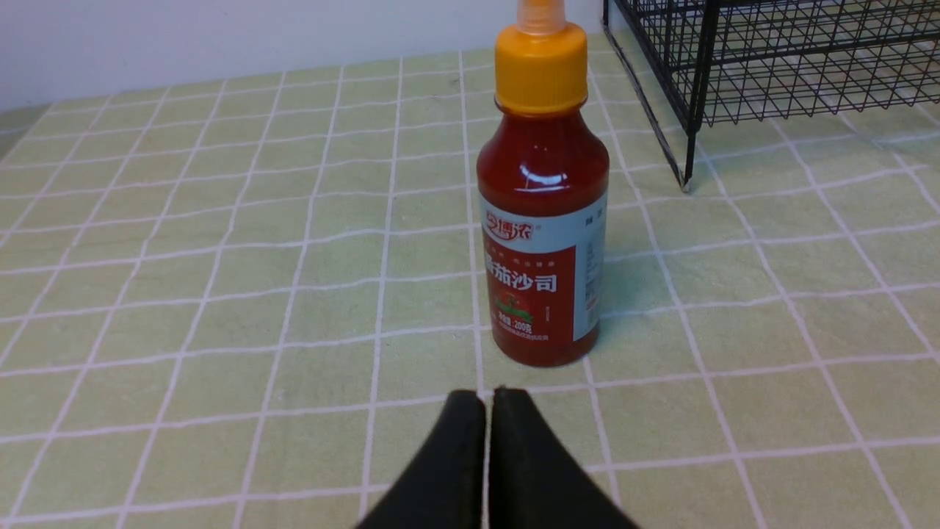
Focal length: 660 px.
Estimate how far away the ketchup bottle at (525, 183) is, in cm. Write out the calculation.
Real size ≈ 4.7 cm
Endpoints: (478, 183), (607, 183)
Size in the image = 607 - 478 = 129 px
Depth = focal length * real size / size in the image = 660 * 4.7 / 129 = 24.0 cm
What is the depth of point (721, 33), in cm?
50.8
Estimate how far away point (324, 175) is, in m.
0.428
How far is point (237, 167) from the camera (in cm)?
44.6
